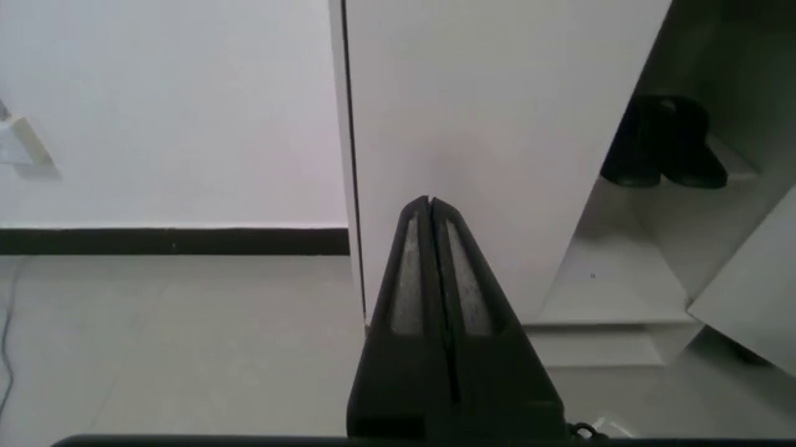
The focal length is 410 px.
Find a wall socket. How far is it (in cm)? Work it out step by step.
Location: (23, 150)
Edge pixels: (25, 118), (25, 164)
Apparent size = 164 - 118 = 46 px
Actual size ≈ 8.3 cm
Depth = focal length × actual size / apparent size = 410 × 8.3 / 46 = 74.0 cm
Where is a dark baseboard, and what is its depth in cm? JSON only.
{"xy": [81, 241], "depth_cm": 85.9}
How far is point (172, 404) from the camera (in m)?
0.670
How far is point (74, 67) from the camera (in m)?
0.630
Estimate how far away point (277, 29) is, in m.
0.595
